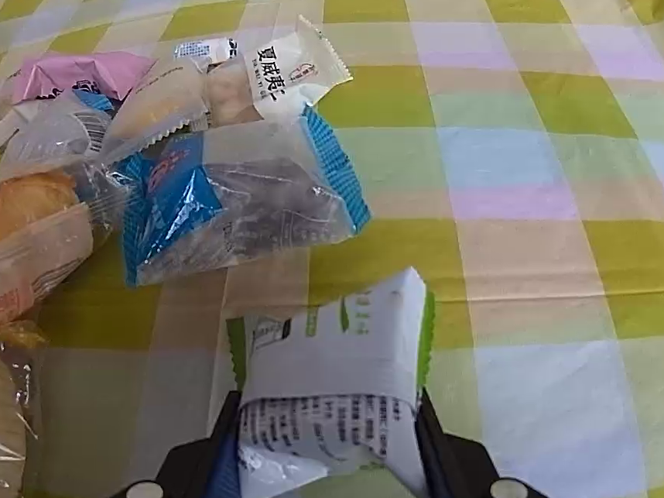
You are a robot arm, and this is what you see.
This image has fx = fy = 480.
If you scanned the image starting at its right edge, which would you reach last, the pink packet at pixel (49, 75) or the blue-edged packet at pixel (246, 190)? Answer: the pink packet
Which way would a fan aimed from the pink packet at pixel (49, 75) at the blue-edged packet at pixel (246, 190) push the air, right or left as seen by the camera? Answer: right
